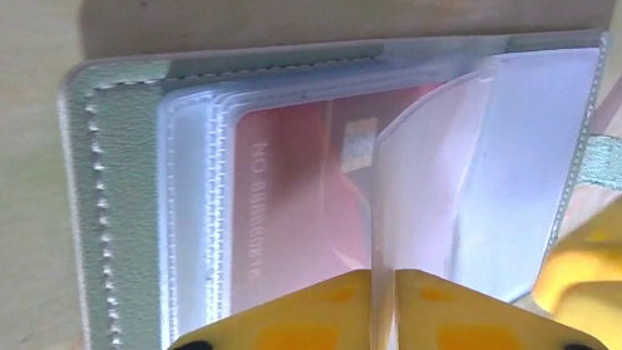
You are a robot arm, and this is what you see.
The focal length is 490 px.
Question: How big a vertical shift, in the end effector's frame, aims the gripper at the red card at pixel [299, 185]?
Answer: Up by 1.5 cm

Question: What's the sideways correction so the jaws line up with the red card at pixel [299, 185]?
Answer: Left by 1.6 cm

